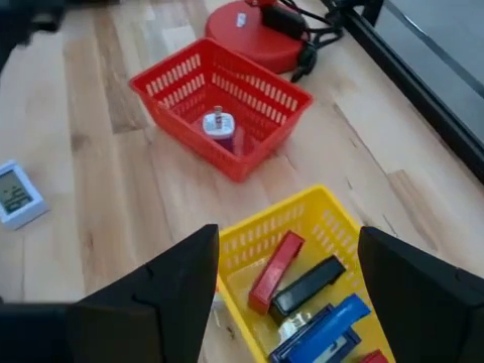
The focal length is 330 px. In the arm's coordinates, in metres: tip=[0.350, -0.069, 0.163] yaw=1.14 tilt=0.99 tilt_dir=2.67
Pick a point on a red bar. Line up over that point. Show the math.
Red bar: pixel (274, 271)
Spot straight below the gripper: (258, 340)
Gap right in the picture ≈ 0.009 m
Gap up in the picture ≈ 0.042 m
Picture right, in the arm's axes = (cos(yaw), sin(yaw)) = (cos(1.14), sin(1.14)) = (0.418, 0.909)
Picture up, in the arm's axes = (-sin(yaw), cos(yaw)) = (-0.909, 0.418)
Move = gap right * picture right + gap up * picture up = 0.009 * (0.418, 0.909) + 0.042 * (-0.909, 0.418) = (-0.034, 0.026) m
New position = tip + move = (0.350, -0.069) + (-0.034, 0.026) = (0.316, -0.043) m
Distance to move = sqrt((-0.034)^2 + 0.026^2) = 0.043 m
Lined up before the move (within 0.02 m)? 0.043 >= 0.02, so no
